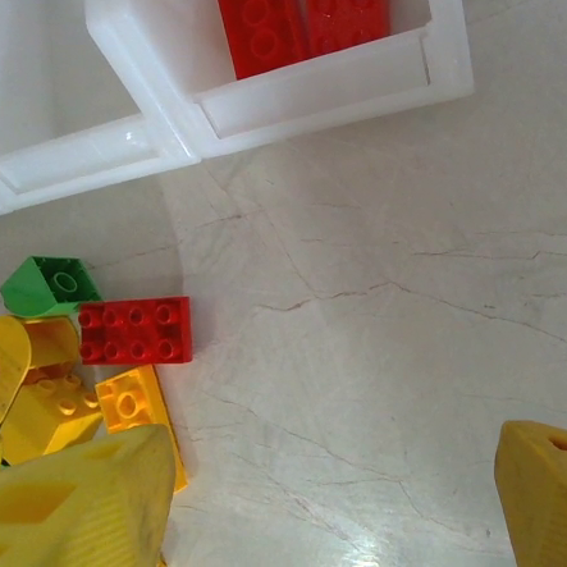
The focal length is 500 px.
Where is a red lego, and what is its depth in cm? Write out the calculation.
Position in the image: (147, 330)
Opposite edges: (134, 301), (136, 364)
Span in pixels = √((136 - 134)² + (364 - 301)²) = 63 px
Actual span ≈ 3.0 cm
Distance from the camera = focal length × actual span / span in pixels = 500 × 3.0 / 63 = 23.8 cm
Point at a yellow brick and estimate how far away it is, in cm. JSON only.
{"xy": [54, 414], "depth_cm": 24.9}
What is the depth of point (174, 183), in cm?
26.4
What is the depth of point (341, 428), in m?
0.227
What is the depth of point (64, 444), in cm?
25.6
